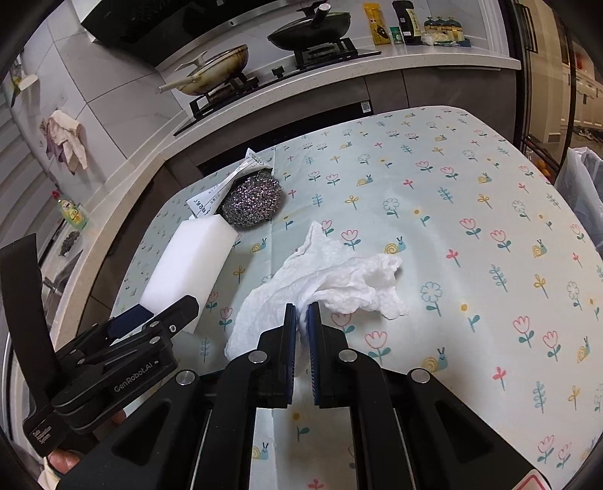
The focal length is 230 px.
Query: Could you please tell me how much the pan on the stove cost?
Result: I can't tell from the photo.
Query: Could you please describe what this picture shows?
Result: In a kitchen, two black grippers are working over a table with a patterned cover, where there are a crumpled white sheet, a white block, a metallic scourer and a printed wrapper.
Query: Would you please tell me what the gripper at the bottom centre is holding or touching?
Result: Its jaws are at the crumpled white sheet, appearing to pinch it.
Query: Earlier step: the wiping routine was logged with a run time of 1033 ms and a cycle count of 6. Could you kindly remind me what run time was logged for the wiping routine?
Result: 1033 ms
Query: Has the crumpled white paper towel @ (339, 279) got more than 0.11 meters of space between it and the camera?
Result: yes
